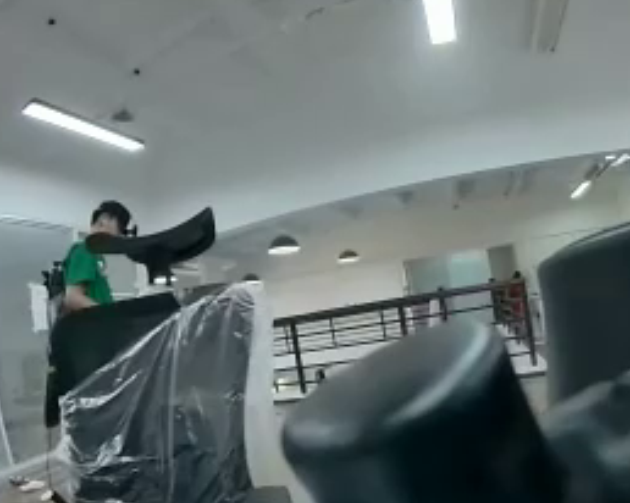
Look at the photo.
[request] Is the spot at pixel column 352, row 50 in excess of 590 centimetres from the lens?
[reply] No.
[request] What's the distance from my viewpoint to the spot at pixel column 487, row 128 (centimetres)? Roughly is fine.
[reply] Maybe 336 centimetres.
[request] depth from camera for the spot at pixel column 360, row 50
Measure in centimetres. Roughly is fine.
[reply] Estimated at 367 centimetres.
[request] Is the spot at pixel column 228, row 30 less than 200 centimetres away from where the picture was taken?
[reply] No.
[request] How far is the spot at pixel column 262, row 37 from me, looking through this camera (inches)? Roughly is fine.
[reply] It's 139 inches away.
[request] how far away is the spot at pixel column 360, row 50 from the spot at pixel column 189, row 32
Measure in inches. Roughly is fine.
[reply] approx 67 inches
